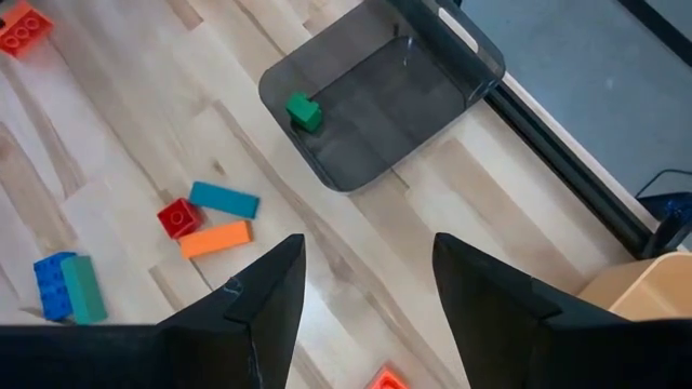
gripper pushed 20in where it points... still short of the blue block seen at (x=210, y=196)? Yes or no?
No.
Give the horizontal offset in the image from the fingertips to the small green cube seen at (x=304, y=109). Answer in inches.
2.1in left.
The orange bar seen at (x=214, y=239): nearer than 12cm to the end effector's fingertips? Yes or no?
No.
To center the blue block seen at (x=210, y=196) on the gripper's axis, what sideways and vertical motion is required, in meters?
The alignment correction needed for the blue block seen at (x=210, y=196) in the gripper frame is 0.155m left and 0.079m down.
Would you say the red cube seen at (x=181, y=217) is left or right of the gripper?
Hmm, left.
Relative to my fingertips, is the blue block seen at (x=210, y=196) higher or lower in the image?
The blue block seen at (x=210, y=196) is higher in the image.
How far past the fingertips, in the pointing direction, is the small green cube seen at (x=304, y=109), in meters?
The small green cube seen at (x=304, y=109) is 0.271m ahead.
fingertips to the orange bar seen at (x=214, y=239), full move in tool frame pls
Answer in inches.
In the end effector's own frame, reaching the orange bar seen at (x=214, y=239) takes a move of 5.8in left, 4.6in down and 9.0in forward.
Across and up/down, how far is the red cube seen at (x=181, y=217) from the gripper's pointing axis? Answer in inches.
In the gripper's own frame, pointing the fingers straight at the red cube seen at (x=181, y=217) calls for a shift of 7.2in left and 3.8in down.
